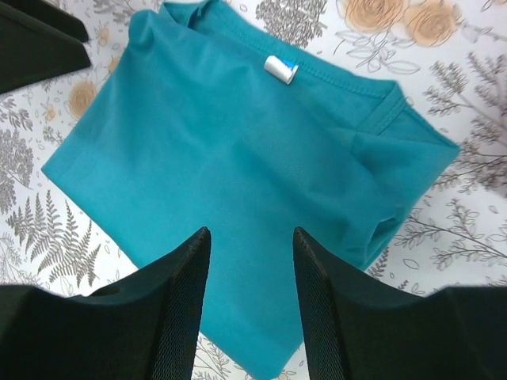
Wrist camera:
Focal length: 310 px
* **the small white tag left or right of hand:** Right
* **lateral gap from the fingertips to the teal cloth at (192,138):** Left 4.9 centimetres
* **the teal cloth distance along gripper axis:** 11.5 centimetres
* **the small white tag forward distance from tips along the gripper's axis:** 14.2 centimetres
